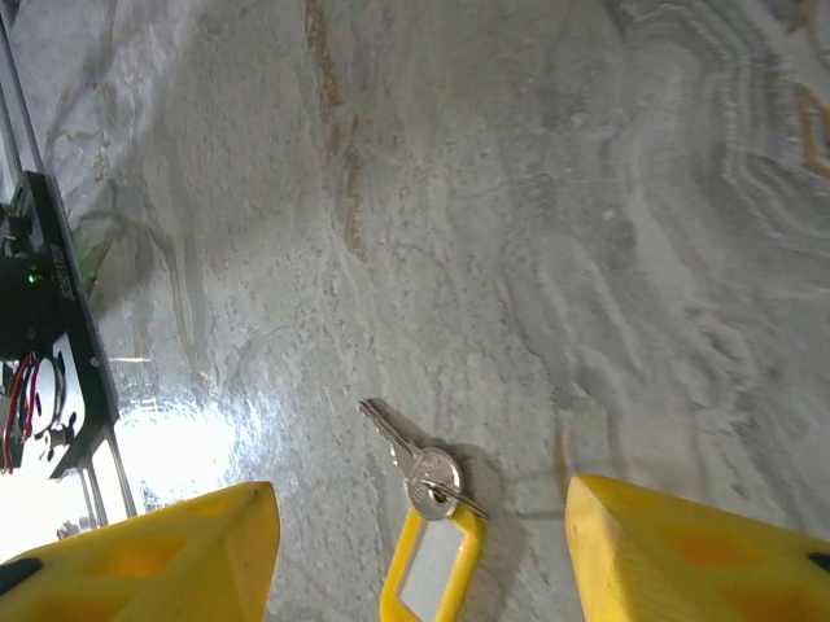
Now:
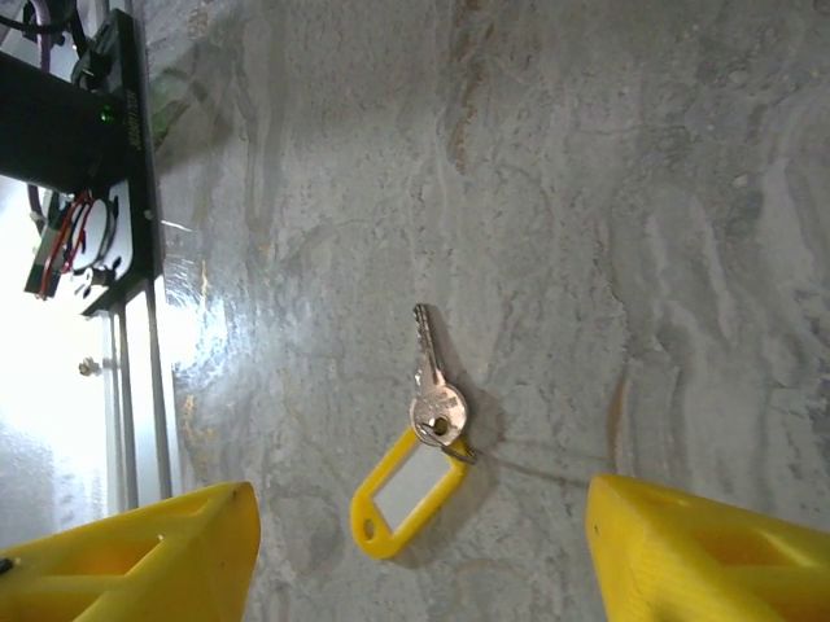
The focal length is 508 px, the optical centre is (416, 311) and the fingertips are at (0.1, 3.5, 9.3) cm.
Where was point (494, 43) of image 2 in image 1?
[362, 131]
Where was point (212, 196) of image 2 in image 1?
[148, 331]
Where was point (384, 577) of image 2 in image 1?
out of view
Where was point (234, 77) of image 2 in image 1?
[143, 211]
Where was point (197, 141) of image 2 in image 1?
[124, 280]
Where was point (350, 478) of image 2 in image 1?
[336, 592]
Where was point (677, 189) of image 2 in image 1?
[556, 234]
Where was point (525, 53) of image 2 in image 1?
[391, 135]
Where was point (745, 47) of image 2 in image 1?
[577, 90]
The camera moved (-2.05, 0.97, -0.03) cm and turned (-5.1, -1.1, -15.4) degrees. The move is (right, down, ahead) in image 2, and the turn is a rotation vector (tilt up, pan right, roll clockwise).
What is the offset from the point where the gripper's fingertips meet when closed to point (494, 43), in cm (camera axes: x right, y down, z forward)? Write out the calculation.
Match in image 1: (362, 131)
Lens distortion: small
Corrected for the turn = (362, 131) rotated by (5.1, 1.1, 15.4) degrees = (428, 72)
Shift in x = 428 - 494 = -66 px
Pixels from centre = 428 - 416 = 12 px
Depth = (focal length * move right - pixels from centre * move ahead) / shift = (508 * (-2.05) - 12 * (-0.03)) / (-66) = (-1041.4 - (-0.36)) / (-66) = -1041.04 / (-66) = 15.8 cm
Right of the camera = (x - centre x) * depth / focal length = (494 - 416) * 15.8 / 508 = 2.4 cm
Down from the camera = (y - centre y) * depth / focal length = (43 - 311) * 15.8 / 508 = -8.3 cm
From the fingertips = (right, down, depth) - fingertips = (2.4, -8.3, 15.8) - (0.1, 3.5, 9.3) = (2.3, -11.8, 6.5) cm
If I closed now, would that point be between the fingertips? no
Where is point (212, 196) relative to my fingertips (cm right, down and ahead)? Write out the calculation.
Match in image 1: (148, 331)
Lens distortion: small
Corrected for the turn = (148, 331) rotated by (5.1, 1.1, 15.4) degrees = (169, 216)
Shift in x = 169 - 212 = -43 px
Pixels from centre = 169 - 416 = -247 px
Depth = (focal length * move right - pixels from centre * move ahead) / shift = (508 * (-2.05) - (-247) * (-0.03)) / (-43) = (-1041.4 - 7.41) / (-43) = -1048.81 / (-43) = 24.4 cm
Right of the camera = (x - centre x) * depth / focal length = (212 - 416) * 24.4 / 508 = -9.8 cm
Down from the camera = (y - centre y) * depth / focal length = (196 - 311) * 24.4 / 508 = -5.5 cm
From the fingertips = (right, down, depth) - fingertips = (-9.8, -5.5, 24.4) - (0.1, 3.5, 9.3) = (-9.9, -9.0, 15.1) cm
If I closed now, would that point be between the fingertips? no
